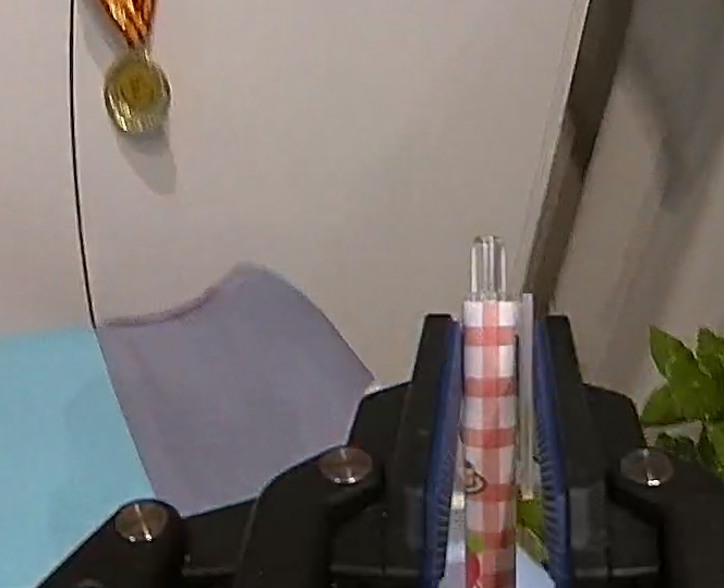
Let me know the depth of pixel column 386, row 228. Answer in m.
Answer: I'd say 0.715m.
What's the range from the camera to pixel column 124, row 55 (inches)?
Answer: About 19.8in.
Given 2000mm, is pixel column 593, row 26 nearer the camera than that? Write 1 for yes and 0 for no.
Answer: 1
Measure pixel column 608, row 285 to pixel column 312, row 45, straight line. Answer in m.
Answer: About 0.518m, straight-line.
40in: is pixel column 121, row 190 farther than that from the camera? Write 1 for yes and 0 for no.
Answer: 0
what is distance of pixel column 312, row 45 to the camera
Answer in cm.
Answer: Roughly 56.6cm.
